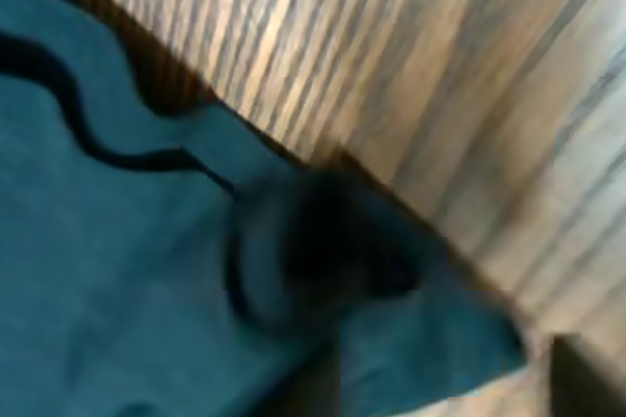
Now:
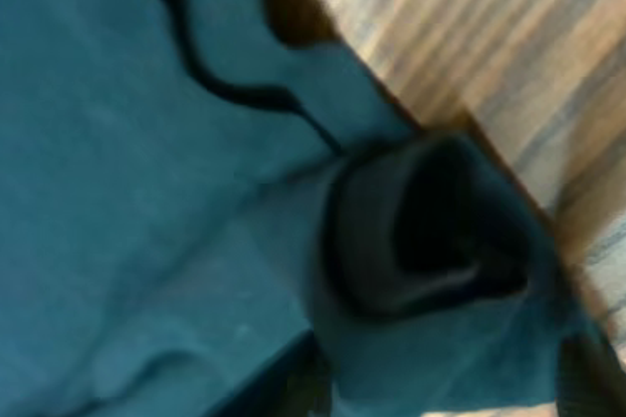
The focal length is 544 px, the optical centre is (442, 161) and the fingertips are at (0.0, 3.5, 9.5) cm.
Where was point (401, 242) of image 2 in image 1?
[291, 264]
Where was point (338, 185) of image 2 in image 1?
[235, 224]
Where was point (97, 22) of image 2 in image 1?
[5, 122]
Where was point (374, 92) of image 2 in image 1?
[258, 141]
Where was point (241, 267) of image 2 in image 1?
[173, 315]
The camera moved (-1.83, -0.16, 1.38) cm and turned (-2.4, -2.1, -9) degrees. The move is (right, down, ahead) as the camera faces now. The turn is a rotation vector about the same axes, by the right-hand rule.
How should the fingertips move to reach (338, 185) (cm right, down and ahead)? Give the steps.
Match in image 1: (235, 224)
Lens distortion: small
With the camera's turn undone = (235, 224) rotated by (2.4, 2.1, 9) degrees = (253, 169)
Shift in x = 253 - 338 = -85 px
Pixels from centre = 253 - 442 = -189 px
Depth = (focal length * move right - pixels from centre * move ahead) / shift = (544 * (-1.83) - (-189) * 1.38) / (-85) = (-995.52 - (-260.82)) / (-85) = -734.7 / (-85) = 8.6 cm
Right of the camera = (x - centre x) * depth / focal length = (338 - 442) * 8.6 / 544 = -1.6 cm
Down from the camera = (y - centre y) * depth / focal length = (185 - 161) * 8.6 / 544 = 0.4 cm
Offset = (right, down, depth) - fingertips = (-1.6, 0.4, 8.6) - (0.0, 3.5, 9.5) = (-1.6, -3.1, -0.9) cm
Between the fingers? no
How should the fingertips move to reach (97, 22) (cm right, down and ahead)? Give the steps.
Match in image 1: (5, 122)
Lens distortion: small
With the camera's turn undone = (5, 122) rotated by (2.4, 2.1, 9) degrees = (47, 35)
Shift in x = 47 - 97 = -50 px
Pixels from centre = 47 - 442 = -395 px
Depth = (focal length * move right - pixels from centre * move ahead) / shift = (544 * (-1.83) - (-395) * 1.38) / (-50) = (-995.52 - (-545.1)) / (-50) = -450.42 / (-50) = 9.0 cm
Right of the camera = (x - centre x) * depth / focal length = (97 - 442) * 9.0 / 544 = -5.7 cm
Down from the camera = (y - centre y) * depth / focal length = (22 - 161) * 9.0 / 544 = -2.3 cm
Offset = (right, down, depth) - fingertips = (-5.7, -2.3, 9.0) - (0.0, 3.5, 9.5) = (-5.7, -5.8, -0.5) cm
Between the fingers? no
